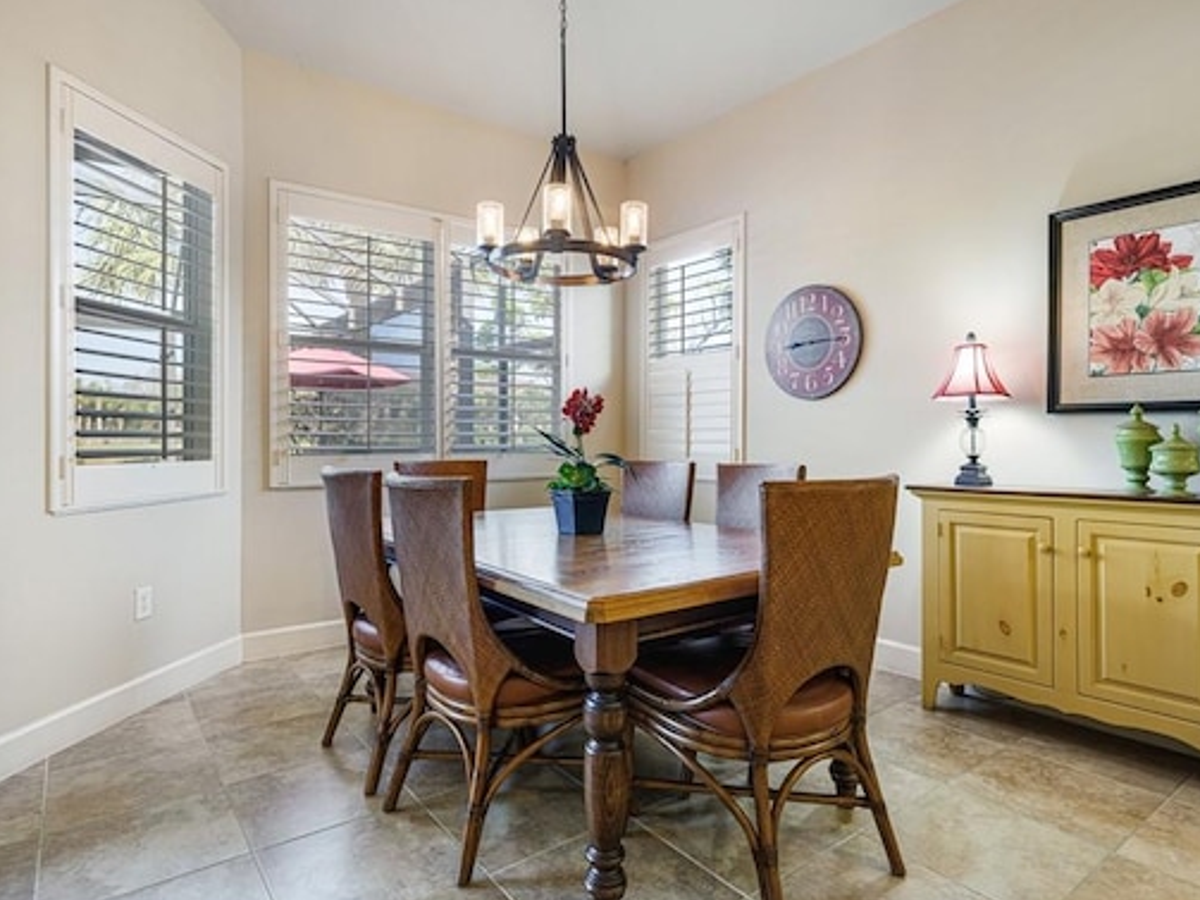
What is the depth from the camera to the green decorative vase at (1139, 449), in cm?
238.3
